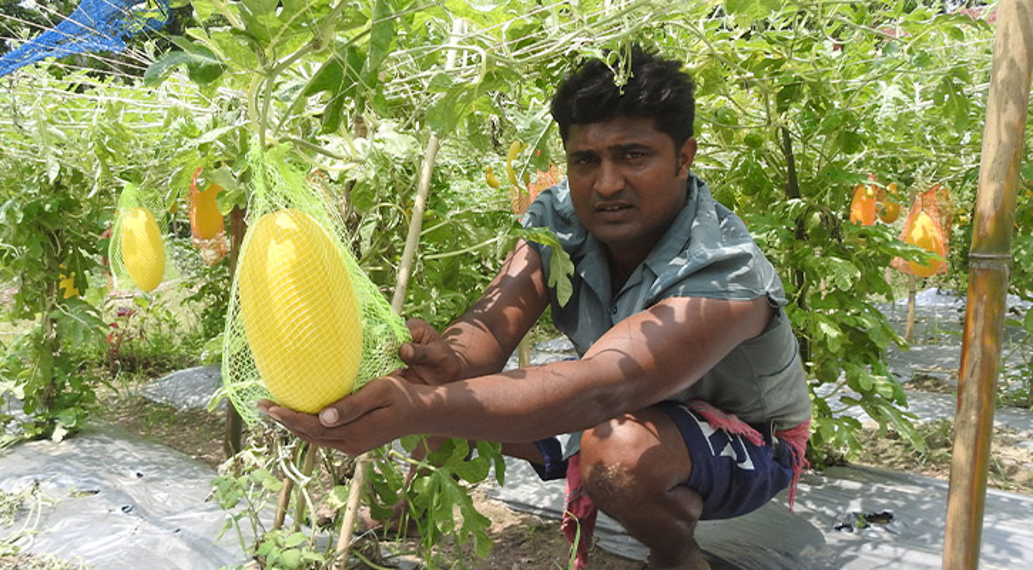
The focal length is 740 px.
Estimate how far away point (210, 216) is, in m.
2.930
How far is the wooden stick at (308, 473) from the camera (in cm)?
185.1
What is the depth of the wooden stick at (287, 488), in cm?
191.9
